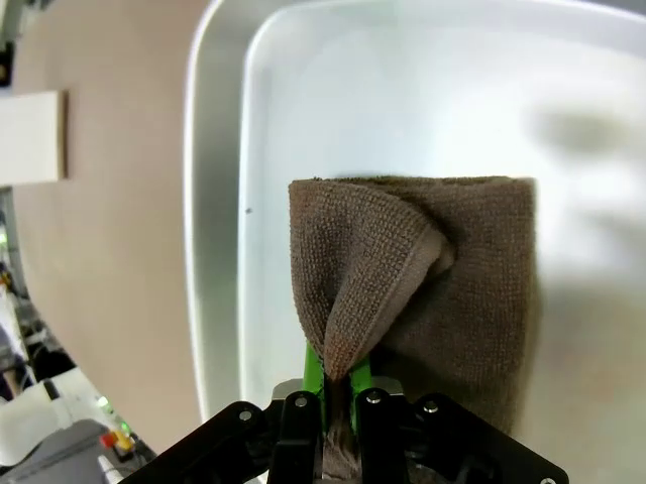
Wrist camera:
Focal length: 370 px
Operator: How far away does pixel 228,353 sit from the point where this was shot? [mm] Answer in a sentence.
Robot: Pixel 228,353 is at a depth of 211 millimetres.
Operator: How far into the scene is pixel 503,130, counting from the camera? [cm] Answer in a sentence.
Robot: Looking through the camera, pixel 503,130 is about 11.5 centimetres away.
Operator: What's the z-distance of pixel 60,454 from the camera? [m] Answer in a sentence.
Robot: Pixel 60,454 sits 2.428 metres from the camera.
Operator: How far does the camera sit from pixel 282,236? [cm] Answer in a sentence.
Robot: Pixel 282,236 appears at a camera distance of 17.8 centimetres.
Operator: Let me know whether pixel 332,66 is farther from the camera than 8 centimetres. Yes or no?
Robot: yes
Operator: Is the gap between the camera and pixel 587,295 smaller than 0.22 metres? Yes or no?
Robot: yes
